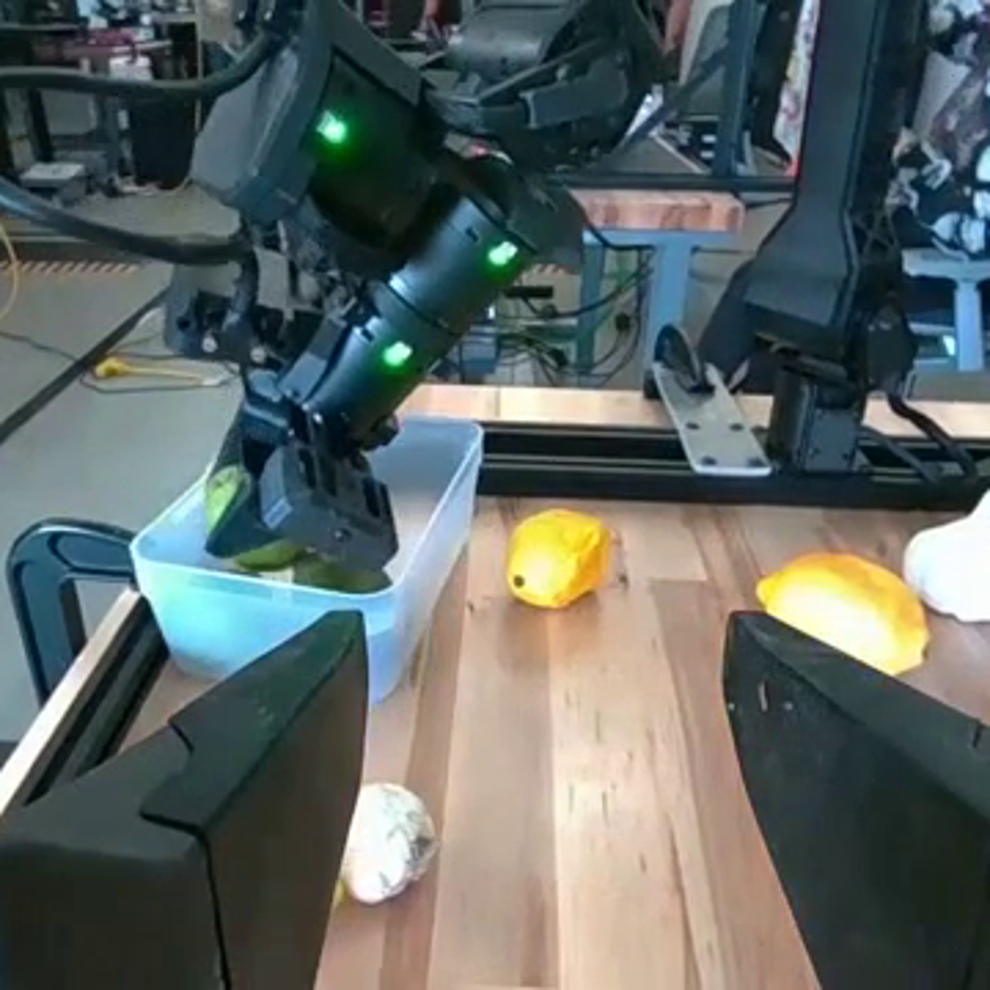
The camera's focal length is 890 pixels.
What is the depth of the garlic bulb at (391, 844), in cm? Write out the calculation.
True size: about 3.8 cm
Opposite edges: (379, 901), (404, 788)
Size in pixels = sqrt((404 - 379)^2 + (901 - 788)^2) = 116 px
Distance from the camera = focal length * true size / size in pixels = 890 * 3.8 / 116 = 29.2 cm
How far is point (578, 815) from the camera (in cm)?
35.3
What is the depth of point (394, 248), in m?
0.34
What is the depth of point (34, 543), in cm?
44.8
